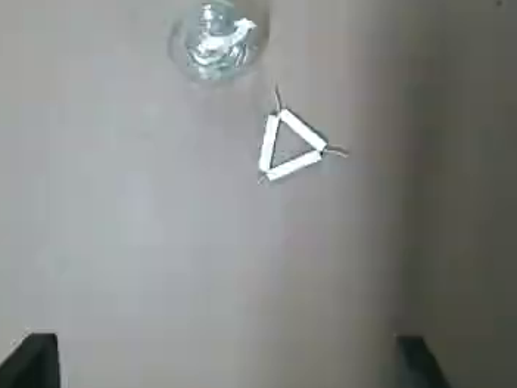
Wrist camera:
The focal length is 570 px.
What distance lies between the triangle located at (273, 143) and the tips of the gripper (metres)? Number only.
0.426

